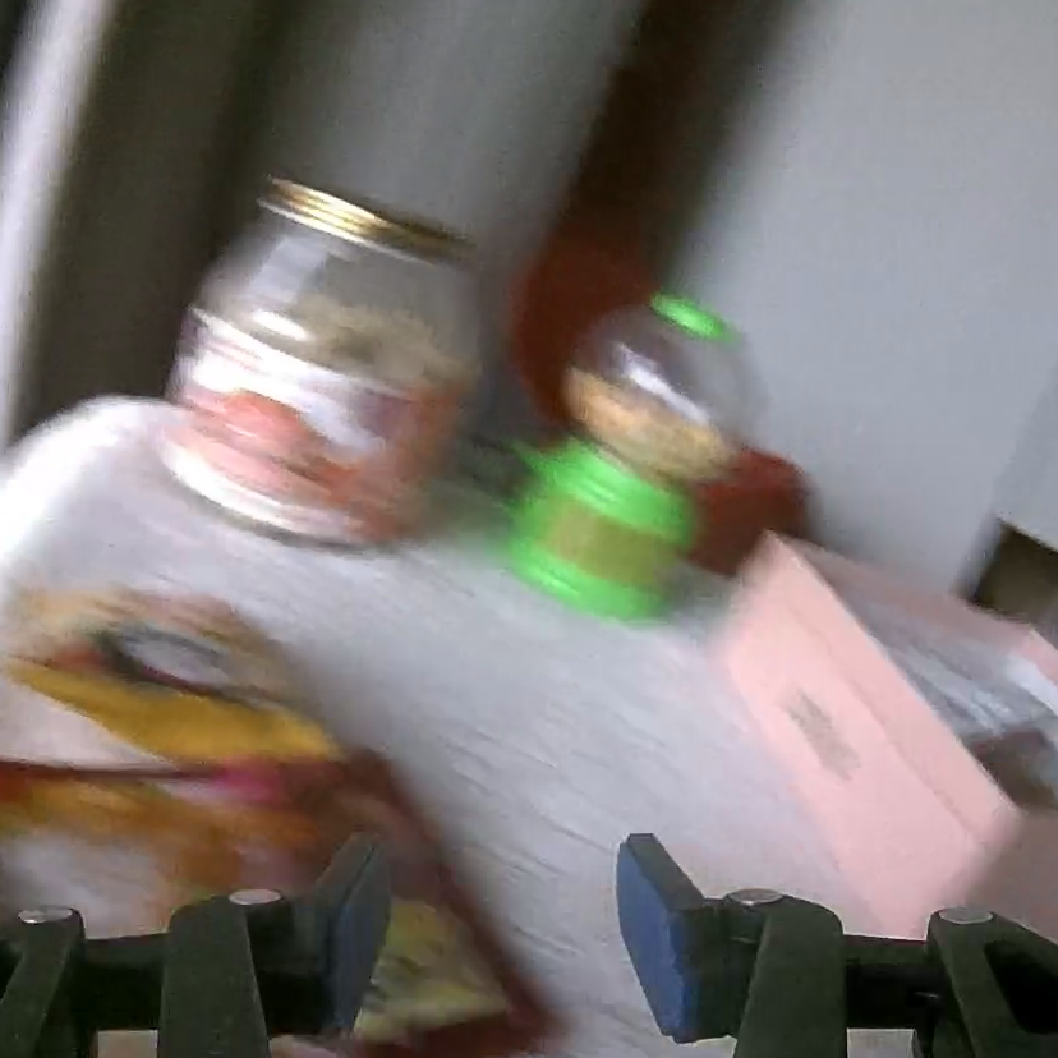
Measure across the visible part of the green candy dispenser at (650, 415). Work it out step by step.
True span ≈ 15.2 cm
Endpoints: (564, 600), (702, 306)
Span in the image = √((702 - 564)² + (600 - 306)²) = 325 px
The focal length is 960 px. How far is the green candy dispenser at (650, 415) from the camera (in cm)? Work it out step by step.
Distance = focal length · true span / span in the image = 960 · 15.2 / 325 = 44.9 cm
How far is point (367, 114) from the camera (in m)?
0.689
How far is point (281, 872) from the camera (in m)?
0.212
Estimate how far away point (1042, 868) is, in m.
0.281
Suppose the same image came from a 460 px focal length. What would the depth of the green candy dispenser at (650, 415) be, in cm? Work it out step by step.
Distance = focal length · true span / span in the image = 460 · 15.2 / 325 = 21.5 cm
